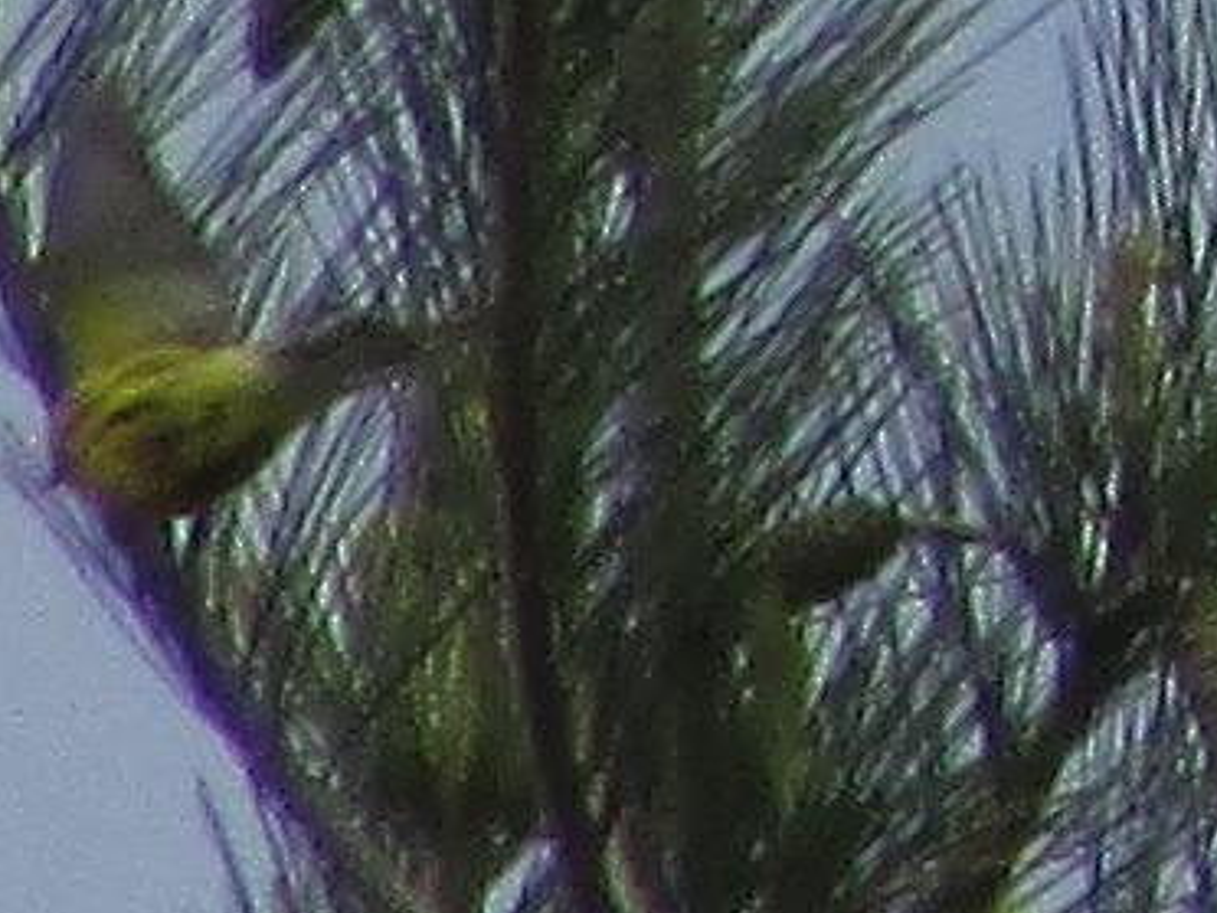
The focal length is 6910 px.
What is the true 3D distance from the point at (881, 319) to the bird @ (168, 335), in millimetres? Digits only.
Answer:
207
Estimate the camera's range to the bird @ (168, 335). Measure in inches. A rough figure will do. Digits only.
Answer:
76
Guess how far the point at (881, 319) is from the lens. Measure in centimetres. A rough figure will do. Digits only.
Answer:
198
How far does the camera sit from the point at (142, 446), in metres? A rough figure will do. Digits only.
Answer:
1.88
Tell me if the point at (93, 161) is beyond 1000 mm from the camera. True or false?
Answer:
True
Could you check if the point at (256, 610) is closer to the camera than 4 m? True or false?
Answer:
True
